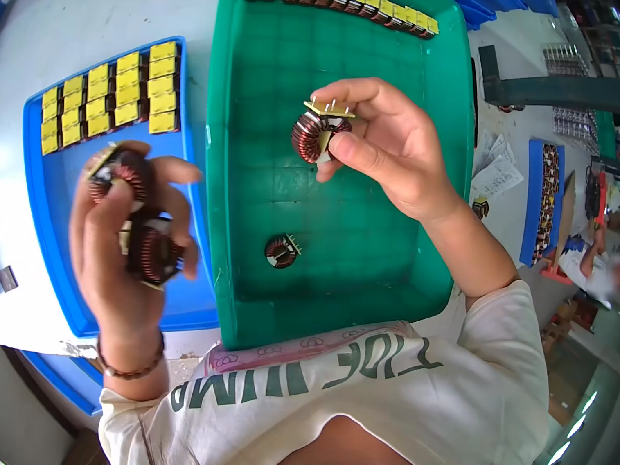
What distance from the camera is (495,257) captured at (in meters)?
0.21

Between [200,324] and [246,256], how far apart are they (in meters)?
0.10

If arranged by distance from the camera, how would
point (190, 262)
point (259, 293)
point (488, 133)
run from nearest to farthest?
point (190, 262) → point (259, 293) → point (488, 133)

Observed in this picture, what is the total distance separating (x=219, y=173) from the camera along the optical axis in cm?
18.8

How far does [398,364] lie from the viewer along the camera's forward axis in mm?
200

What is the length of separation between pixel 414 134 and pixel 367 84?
0.04 metres

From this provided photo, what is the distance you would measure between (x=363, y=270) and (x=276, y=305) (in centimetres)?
12.6

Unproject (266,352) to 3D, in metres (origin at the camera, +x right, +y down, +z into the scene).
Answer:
(-0.040, 0.111, 0.214)

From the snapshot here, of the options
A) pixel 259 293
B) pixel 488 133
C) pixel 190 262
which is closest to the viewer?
pixel 190 262

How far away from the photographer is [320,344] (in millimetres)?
220

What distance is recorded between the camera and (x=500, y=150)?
0.35 m

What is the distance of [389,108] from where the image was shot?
0.14 m

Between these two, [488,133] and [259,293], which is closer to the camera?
[259,293]

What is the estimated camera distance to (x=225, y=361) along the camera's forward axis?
0.20 meters

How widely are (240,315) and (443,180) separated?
0.812 feet

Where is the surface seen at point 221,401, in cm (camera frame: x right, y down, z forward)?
(-6.3, 12.2, 14.5)

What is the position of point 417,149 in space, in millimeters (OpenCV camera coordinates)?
(70, -55, 150)

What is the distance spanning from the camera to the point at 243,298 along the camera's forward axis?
29.5 centimetres

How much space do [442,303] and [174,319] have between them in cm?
34.1

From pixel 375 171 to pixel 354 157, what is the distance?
1.5 centimetres

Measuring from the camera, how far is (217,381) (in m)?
0.16
